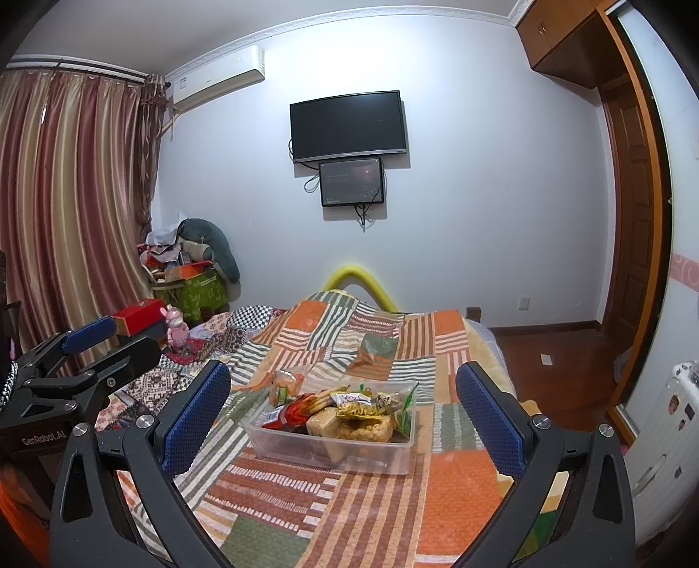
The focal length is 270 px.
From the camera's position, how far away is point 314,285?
1.876 meters

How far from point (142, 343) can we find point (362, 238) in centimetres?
165.7

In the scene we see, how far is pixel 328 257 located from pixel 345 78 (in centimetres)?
125.6

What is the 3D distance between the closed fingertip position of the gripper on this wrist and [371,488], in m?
0.287

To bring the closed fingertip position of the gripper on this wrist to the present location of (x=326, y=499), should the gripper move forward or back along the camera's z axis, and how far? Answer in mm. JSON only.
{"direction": "forward", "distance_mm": 150}

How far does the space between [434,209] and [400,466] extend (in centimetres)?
154.6

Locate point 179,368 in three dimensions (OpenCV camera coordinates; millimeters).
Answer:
(-608, 292, 852)

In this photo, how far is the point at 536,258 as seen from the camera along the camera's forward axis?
1.506m

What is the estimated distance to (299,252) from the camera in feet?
5.974

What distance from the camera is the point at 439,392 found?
0.523 metres

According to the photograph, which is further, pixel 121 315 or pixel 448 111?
pixel 448 111

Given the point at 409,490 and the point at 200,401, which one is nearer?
the point at 200,401

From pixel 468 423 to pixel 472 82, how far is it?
1.921 metres

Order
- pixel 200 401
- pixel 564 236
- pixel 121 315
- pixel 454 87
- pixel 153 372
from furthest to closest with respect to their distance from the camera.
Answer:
pixel 564 236 > pixel 454 87 > pixel 121 315 > pixel 153 372 > pixel 200 401

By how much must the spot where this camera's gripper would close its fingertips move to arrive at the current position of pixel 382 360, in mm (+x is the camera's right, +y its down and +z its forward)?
(116, 165, 627)

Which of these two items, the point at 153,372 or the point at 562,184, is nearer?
the point at 153,372

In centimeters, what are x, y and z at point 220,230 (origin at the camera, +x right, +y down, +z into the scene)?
(-91.8, -45.6, 187.7)

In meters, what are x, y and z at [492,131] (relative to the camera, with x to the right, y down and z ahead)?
(0.972, -1.023, 1.320)

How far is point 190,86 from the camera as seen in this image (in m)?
1.428

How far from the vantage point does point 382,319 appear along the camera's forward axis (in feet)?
3.345

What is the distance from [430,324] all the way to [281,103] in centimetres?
171.0

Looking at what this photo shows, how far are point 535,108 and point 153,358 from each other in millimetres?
2207

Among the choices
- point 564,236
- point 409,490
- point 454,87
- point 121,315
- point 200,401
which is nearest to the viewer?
point 200,401

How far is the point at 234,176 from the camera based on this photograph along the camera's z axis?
173.9 centimetres

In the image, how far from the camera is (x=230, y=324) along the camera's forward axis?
125.4 centimetres

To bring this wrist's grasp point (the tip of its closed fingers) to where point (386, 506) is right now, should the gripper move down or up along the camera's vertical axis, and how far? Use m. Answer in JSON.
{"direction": "down", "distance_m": 0.238}

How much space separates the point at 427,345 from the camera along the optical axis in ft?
2.537
